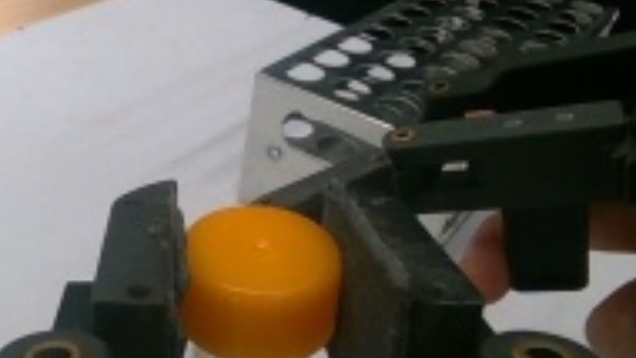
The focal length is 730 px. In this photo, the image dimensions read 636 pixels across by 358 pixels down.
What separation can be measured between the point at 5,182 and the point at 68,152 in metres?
0.044

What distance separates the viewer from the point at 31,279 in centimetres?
30.1

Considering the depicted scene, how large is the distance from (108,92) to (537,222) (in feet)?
1.077

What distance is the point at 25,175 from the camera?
0.363 meters

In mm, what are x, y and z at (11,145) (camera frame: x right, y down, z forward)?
(-169, -20, 382)

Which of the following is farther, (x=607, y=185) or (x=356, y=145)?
(x=356, y=145)

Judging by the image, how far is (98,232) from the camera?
1.103 feet

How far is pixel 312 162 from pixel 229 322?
0.256 metres

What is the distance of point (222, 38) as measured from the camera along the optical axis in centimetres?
55.0

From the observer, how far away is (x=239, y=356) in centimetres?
9.3

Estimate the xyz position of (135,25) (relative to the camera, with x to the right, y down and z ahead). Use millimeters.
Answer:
(-138, -117, 544)

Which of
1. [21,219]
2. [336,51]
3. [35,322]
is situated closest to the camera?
[35,322]

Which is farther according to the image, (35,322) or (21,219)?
(21,219)

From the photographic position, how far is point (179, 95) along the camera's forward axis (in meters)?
0.463

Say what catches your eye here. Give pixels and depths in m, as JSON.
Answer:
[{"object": "orange-capped tube", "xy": [256, 336], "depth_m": 0.092}]

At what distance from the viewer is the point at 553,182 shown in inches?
6.89

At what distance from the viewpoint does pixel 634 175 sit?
0.168 metres
